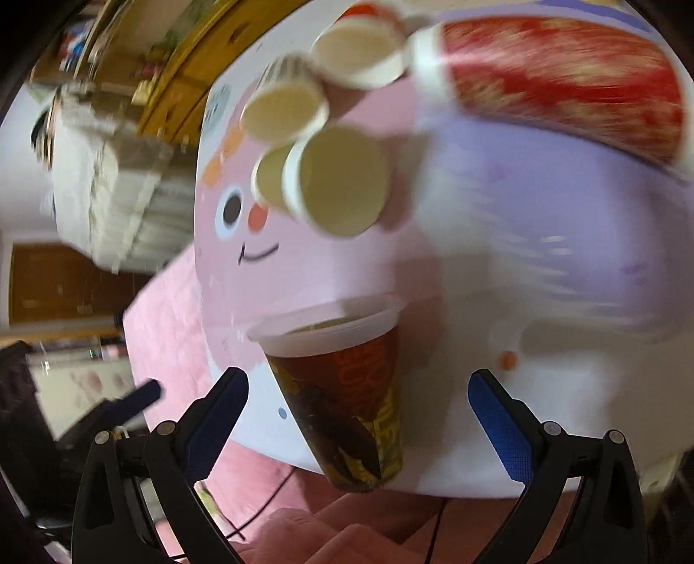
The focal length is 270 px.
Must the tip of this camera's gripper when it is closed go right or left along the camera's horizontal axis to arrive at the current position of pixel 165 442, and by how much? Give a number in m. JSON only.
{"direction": "left", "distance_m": 0.059}

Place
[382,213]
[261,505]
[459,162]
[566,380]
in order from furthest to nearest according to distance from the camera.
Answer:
[261,505], [382,213], [459,162], [566,380]

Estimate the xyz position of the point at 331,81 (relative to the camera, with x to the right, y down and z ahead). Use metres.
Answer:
(-0.023, -0.217, 0.201)

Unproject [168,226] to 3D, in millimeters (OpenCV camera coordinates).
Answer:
(-1264, -493, 1445)

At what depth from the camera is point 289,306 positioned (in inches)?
9.60

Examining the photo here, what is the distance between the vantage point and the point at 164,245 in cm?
168.5

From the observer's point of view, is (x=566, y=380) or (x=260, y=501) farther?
(x=260, y=501)

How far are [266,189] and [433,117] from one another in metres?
0.140

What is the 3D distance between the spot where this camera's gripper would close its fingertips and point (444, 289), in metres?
0.083

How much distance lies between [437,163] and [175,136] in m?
1.282

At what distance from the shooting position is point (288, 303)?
0.244 m

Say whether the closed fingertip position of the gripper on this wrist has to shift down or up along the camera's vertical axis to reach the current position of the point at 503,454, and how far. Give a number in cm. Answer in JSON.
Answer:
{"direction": "down", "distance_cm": 2.2}

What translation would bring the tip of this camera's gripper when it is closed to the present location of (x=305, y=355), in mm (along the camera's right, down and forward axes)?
(-25, -9, -2)

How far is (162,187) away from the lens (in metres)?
1.043

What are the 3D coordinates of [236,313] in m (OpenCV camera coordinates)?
(-0.139, 0.018, 0.292)

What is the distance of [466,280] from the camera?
162mm

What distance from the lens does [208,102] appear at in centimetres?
37.9

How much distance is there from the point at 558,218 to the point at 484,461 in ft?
0.584

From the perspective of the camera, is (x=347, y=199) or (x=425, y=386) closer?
(x=347, y=199)

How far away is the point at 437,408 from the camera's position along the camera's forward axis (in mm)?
174

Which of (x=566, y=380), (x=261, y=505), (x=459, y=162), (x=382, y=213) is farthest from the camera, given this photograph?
(x=261, y=505)

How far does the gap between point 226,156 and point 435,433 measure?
41.7 cm

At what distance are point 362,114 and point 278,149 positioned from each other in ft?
0.297

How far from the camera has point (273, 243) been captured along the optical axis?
25.4 cm

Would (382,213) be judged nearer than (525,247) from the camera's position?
No

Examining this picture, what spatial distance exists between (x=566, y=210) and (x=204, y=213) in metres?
0.430

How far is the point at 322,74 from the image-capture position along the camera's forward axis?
7.02 inches
